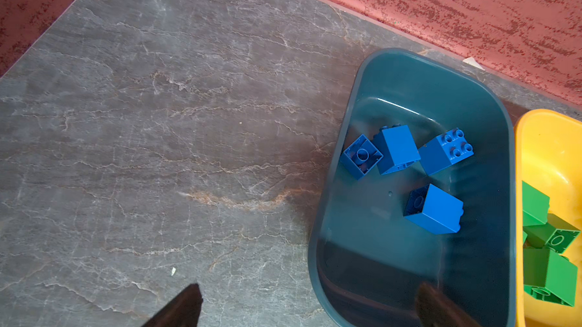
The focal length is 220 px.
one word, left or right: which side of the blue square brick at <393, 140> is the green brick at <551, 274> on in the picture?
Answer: Right
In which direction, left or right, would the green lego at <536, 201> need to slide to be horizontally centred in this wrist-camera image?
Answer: Left
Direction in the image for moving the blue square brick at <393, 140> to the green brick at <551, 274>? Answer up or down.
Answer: Down
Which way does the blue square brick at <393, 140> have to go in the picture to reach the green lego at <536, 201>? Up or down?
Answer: Down
